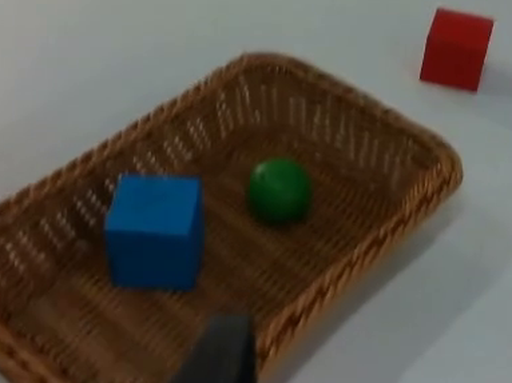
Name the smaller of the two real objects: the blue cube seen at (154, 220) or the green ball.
green ball
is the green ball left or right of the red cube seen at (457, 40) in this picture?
left
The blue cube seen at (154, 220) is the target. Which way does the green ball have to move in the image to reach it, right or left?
left
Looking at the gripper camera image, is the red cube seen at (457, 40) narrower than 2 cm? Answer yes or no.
no
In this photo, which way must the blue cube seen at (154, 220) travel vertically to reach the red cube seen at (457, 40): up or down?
up
